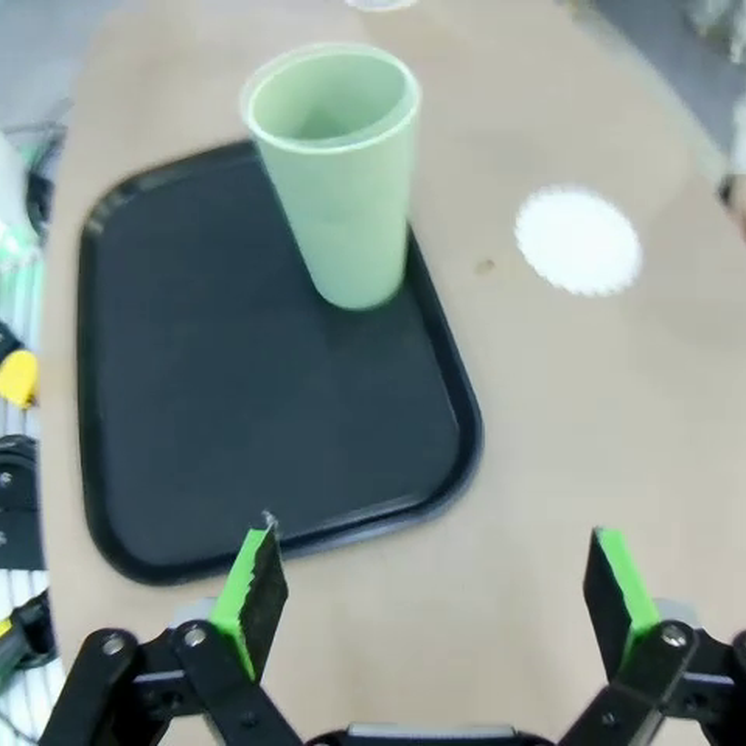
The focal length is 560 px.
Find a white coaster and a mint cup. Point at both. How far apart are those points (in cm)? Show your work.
White coaster: pixel (575, 240), depth ≈ 41.7 cm
Mint cup: pixel (331, 109), depth ≈ 29.5 cm
Difference across the image ≈ 17.7 cm
Depth difference = 41.7 - 29.5 = 12.2 cm
Straight-line distance = sqrt(difference across the image^2 + depth difference^2) = sqrt(17.7^2 + 12.2^2) = 21.5 cm
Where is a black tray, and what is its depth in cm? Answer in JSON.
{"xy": [238, 397], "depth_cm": 35.8}
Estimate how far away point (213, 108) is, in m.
0.47
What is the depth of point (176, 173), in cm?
43.0
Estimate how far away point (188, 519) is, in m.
0.33
